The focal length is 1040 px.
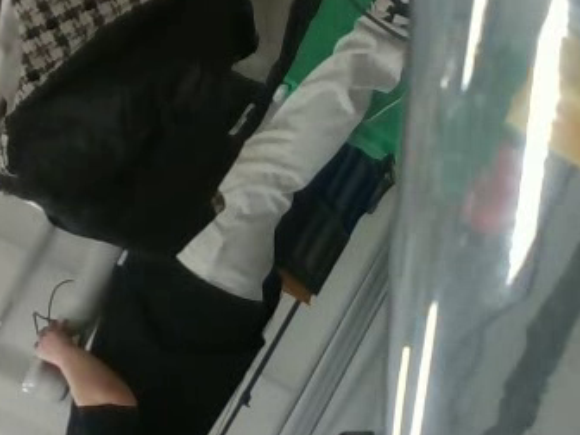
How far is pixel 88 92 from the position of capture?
117.8cm

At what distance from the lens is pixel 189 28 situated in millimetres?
1164

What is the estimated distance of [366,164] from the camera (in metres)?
3.005

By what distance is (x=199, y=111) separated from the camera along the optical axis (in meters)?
1.244

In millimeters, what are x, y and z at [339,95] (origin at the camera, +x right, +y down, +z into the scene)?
(101, -248, 2147)

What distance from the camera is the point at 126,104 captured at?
1169 mm

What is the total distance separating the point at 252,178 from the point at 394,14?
0.449 metres

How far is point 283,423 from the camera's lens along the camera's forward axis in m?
3.929

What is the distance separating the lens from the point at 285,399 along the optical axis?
12.897ft

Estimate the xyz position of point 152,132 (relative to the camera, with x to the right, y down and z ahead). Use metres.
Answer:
(-0.156, -0.097, 1.220)

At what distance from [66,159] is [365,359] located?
7.609 feet

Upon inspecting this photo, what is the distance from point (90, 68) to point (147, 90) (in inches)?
2.68

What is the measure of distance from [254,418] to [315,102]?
2.030 meters

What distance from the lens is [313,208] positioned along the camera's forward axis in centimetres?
292.8

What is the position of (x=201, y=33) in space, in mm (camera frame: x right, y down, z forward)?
(-96, -200, 1166)

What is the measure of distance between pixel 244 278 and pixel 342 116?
0.412 meters

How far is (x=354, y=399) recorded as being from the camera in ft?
10.849
